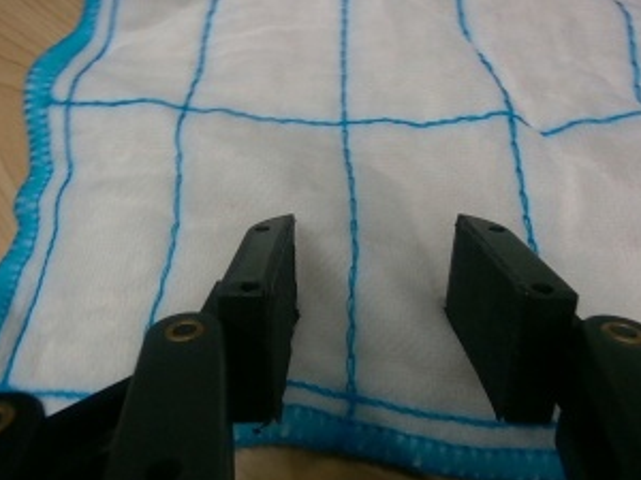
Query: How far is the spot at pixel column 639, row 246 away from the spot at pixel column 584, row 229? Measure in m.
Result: 0.014 m
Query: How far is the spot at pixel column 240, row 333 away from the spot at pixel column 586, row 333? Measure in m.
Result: 0.051 m
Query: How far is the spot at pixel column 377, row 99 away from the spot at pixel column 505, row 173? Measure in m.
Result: 0.045 m
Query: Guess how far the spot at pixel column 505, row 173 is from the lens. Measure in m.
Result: 0.128 m
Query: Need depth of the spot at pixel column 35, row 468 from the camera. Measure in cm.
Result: 5.4 cm
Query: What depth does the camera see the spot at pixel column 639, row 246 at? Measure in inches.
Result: 4.6 in
